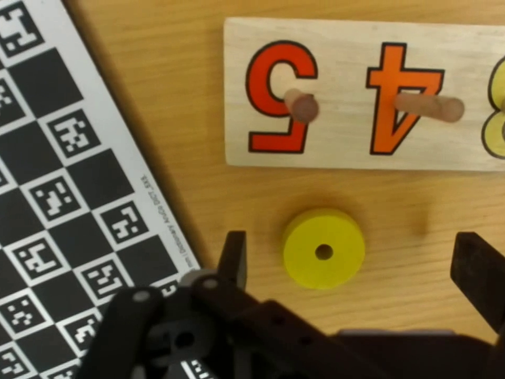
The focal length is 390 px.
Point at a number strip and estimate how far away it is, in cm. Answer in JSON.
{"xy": [340, 132], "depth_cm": 14.8}
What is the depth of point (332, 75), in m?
0.141
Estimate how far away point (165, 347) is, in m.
0.111
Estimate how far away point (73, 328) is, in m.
0.173
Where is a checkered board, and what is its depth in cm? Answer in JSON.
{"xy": [51, 173], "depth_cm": 15.2}
